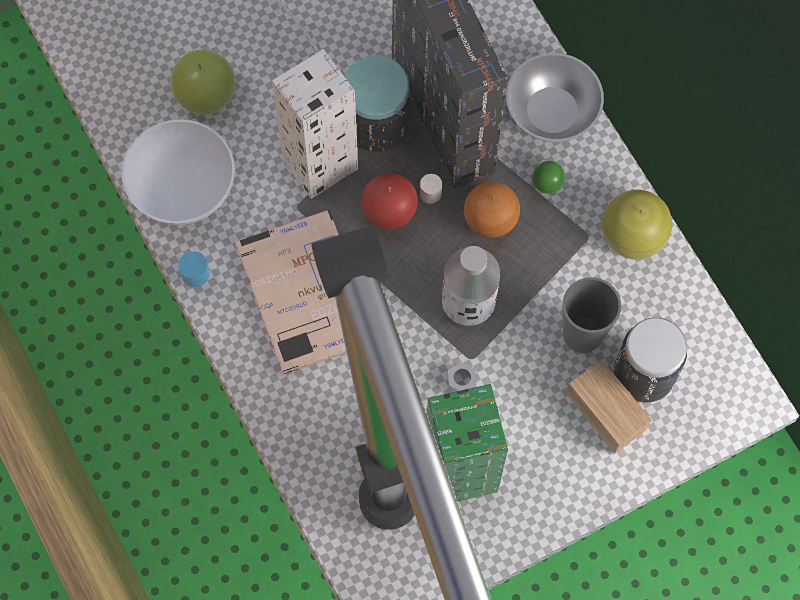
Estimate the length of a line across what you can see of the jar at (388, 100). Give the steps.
Actual size ≈ 6.6 cm
Edges: (356, 107), (411, 96)
Size in pixels = √((411 − 356)² + (107 − 96)²) = 56 px
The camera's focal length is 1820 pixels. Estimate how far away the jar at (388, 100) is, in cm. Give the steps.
Distance = focal length × actual size / size in pixels = 1820 × 6.6 / 56 = 214.5 cm
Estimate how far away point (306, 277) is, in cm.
215.4
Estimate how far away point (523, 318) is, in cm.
215.0
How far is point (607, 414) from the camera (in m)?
2.067
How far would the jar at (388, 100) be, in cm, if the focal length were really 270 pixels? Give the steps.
Distance = focal length × actual size / size in pixels = 270 × 6.6 / 56 = 31.8 cm
